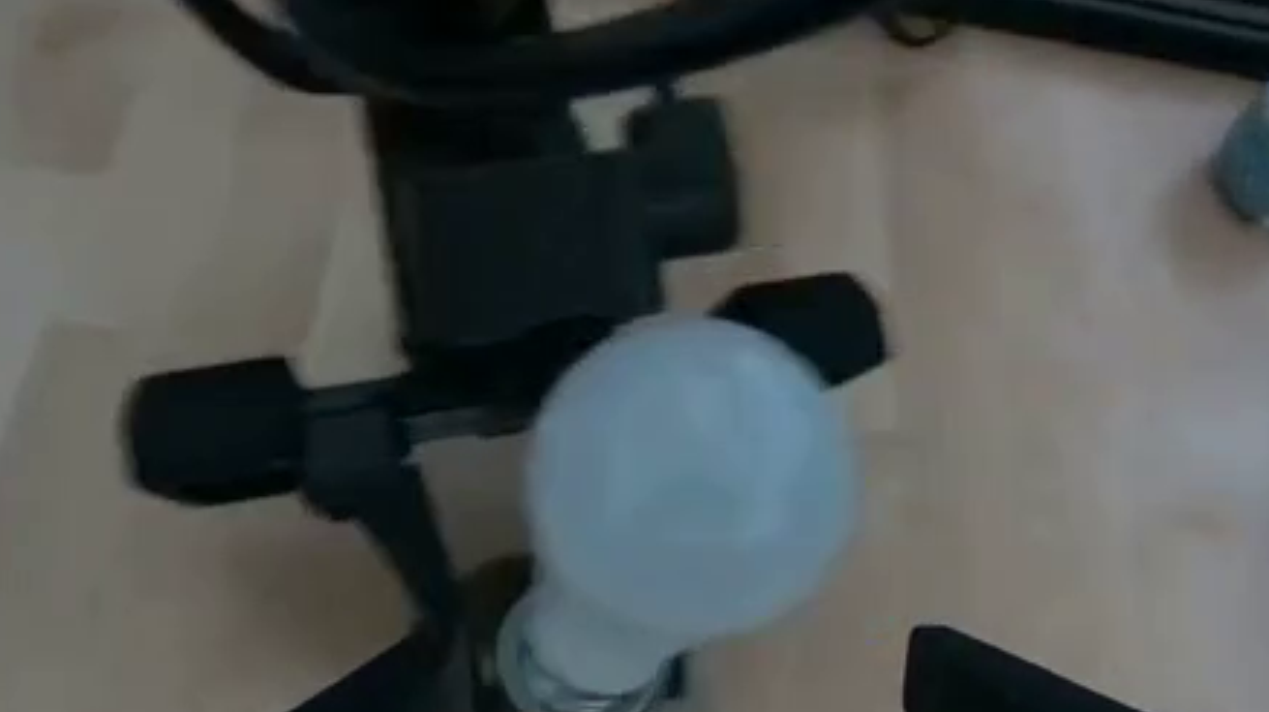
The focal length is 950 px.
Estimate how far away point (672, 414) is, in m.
0.164
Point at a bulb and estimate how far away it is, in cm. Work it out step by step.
Position in the image: (692, 472)
Opposite edges: (686, 649), (698, 321)
Size in pixels = sqrt((698 - 686)^2 + (649 - 321)^2) = 328 px
Real size ≈ 6.0 cm
Depth = focal length * real size / size in pixels = 950 * 6.0 / 328 = 17.4 cm
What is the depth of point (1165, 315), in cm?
39.7
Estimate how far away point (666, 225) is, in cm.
21.6
